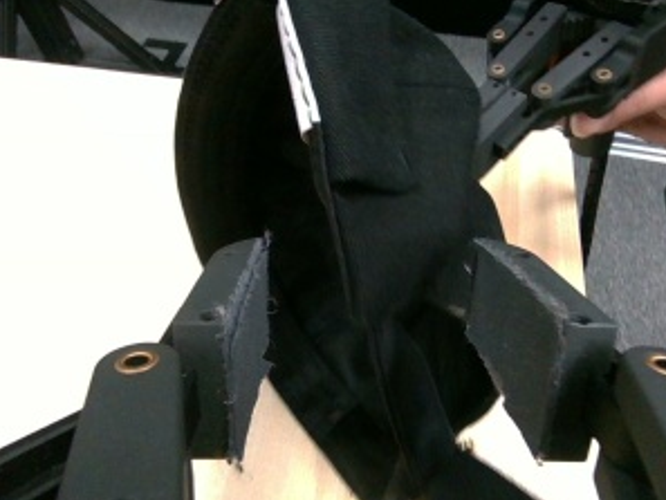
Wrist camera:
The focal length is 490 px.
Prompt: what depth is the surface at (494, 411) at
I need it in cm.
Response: About 28.3 cm.

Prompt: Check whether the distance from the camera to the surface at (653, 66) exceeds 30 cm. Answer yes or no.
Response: No.

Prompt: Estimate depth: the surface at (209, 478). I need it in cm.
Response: Close to 26.2 cm.

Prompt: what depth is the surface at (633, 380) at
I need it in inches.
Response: Roughly 2.5 in.

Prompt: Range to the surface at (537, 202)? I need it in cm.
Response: 36.8 cm.

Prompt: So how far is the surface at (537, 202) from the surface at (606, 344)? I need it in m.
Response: Straight line: 0.321 m.

